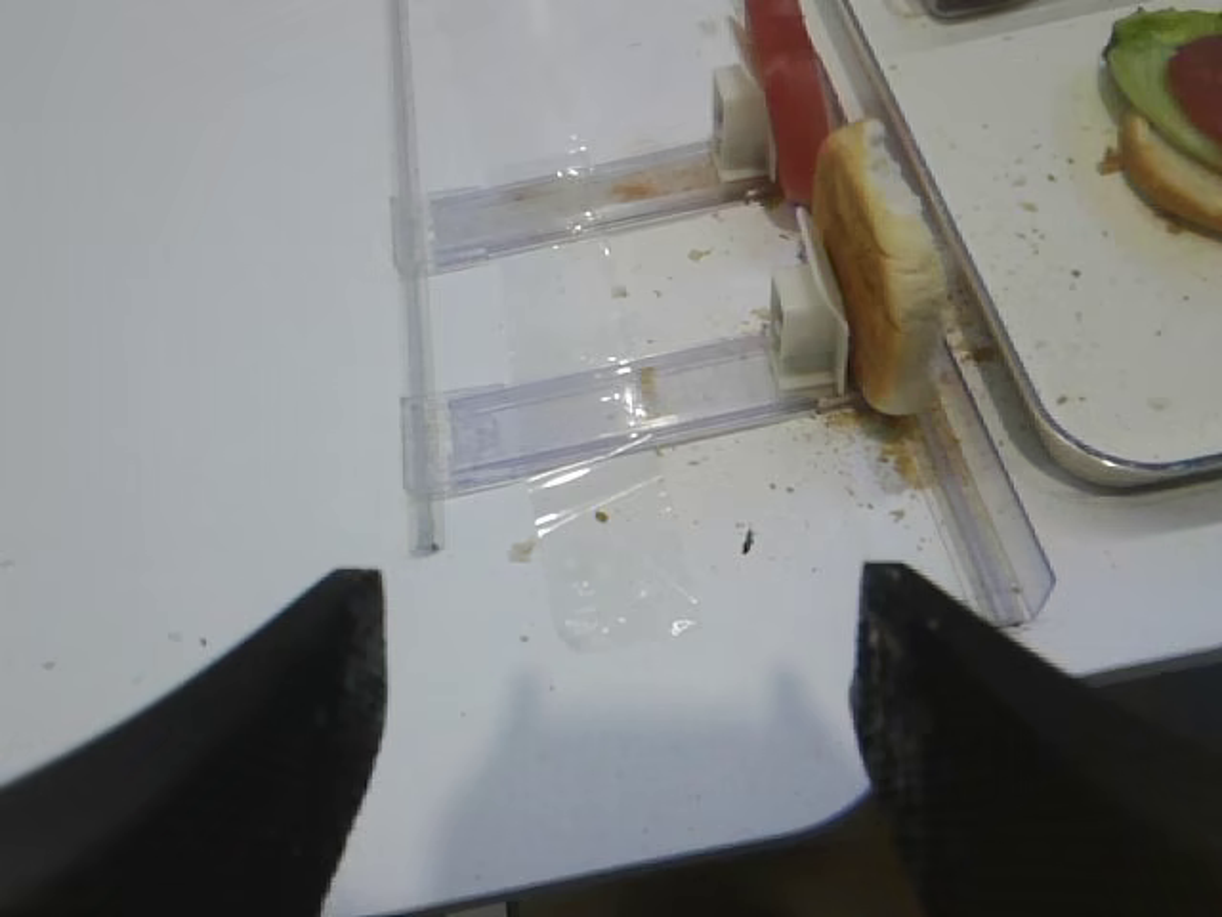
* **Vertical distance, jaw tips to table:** 16 centimeters
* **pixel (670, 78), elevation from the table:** 0 centimeters
